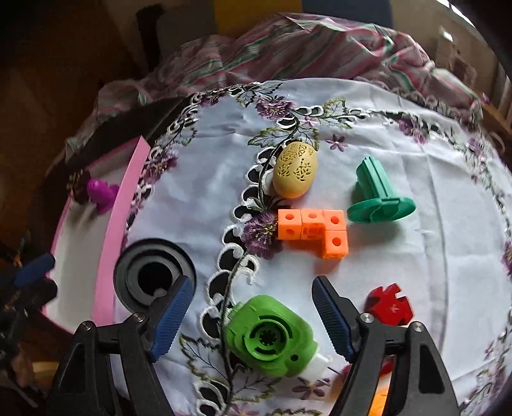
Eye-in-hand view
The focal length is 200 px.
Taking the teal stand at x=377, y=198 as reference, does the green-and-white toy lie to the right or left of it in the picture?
left
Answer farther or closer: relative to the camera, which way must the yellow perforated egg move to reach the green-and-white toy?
closer
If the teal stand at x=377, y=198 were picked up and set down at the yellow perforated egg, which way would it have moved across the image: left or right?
left
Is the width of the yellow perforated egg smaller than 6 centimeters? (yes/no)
yes
